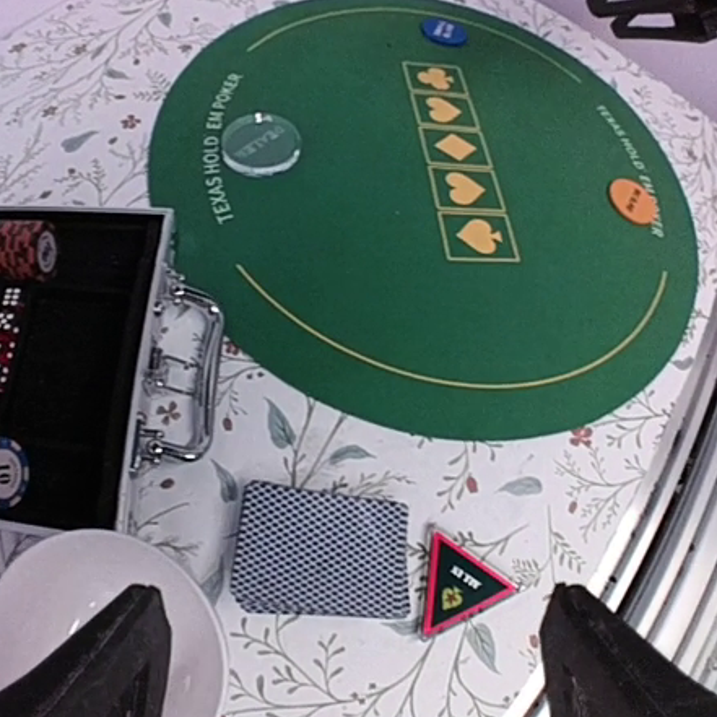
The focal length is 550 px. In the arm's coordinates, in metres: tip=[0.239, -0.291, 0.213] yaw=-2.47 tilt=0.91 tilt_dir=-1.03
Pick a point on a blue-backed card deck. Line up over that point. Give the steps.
Blue-backed card deck: at (317, 555)
Going straight down, the gripper lands at: (300, 599)
Offset right in the picture ≈ 0.009 m
Offset up in the picture ≈ 0.024 m
Picture right, in the arm's axes = (cos(yaw), sin(yaw)) = (cos(-2.47), sin(-2.47)) = (-0.783, -0.622)
Picture up, in the arm's axes = (-sin(yaw), cos(yaw)) = (0.622, -0.783)
Move = offset right * picture right + offset up * picture up = 0.009 * (-0.783, -0.622) + 0.024 * (0.622, -0.783) = (0.008, -0.024) m
Goal = tip + move = (0.239, -0.291) + (0.008, -0.024) = (0.247, -0.315) m
Length of the move = sqrt(0.008^2 + (-0.024)^2) = 0.025 m
Already lined up (within 0.02 m)? 0.025 >= 0.02, so no
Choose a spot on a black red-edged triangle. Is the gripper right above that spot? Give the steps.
Black red-edged triangle: at (465, 587)
Going straight down, the gripper lands at: (300, 599)
Offset right in the picture ≈ 0.093 m
Offset up in the picture ≈ 0.004 m
Picture right, in the arm's axes = (cos(yaw), sin(yaw)) = (cos(-2.47), sin(-2.47)) = (-0.783, -0.622)
Picture up, in the arm's axes = (-sin(yaw), cos(yaw)) = (0.622, -0.783)
Move = offset right * picture right + offset up * picture up = 0.093 * (-0.783, -0.622) + 0.004 * (0.622, -0.783) = (-0.070, -0.061) m
Goal = tip + move = (0.239, -0.291) + (-0.070, -0.061) = (0.169, -0.352) m
Length of the move = sqrt((-0.070)^2 + (-0.061)^2) = 0.093 m
Lined up (within 0.02 m)? 0.093 >= 0.02, so no
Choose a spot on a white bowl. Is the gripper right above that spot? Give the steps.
White bowl: at (72, 573)
Going straight down, the gripper lands at: (300, 599)
Offset right in the picture ≈ -0.111 m
Offset up in the picture ≈ 0.004 m
Picture right, in the arm's axes = (cos(yaw), sin(yaw)) = (cos(-2.47), sin(-2.47)) = (-0.783, -0.622)
Picture up, in the arm's axes = (-sin(yaw), cos(yaw)) = (0.622, -0.783)
Move = offset right * picture right + offset up * picture up = -0.111 * (-0.783, -0.622) + 0.004 * (0.622, -0.783) = (0.089, 0.066) m
Goal = tip + move = (0.239, -0.291) + (0.089, 0.066) = (0.328, -0.225) m
Length of the move = sqrt(0.089^2 + 0.066^2) = 0.111 m
Lined up (within 0.02 m)? 0.111 >= 0.02, so no
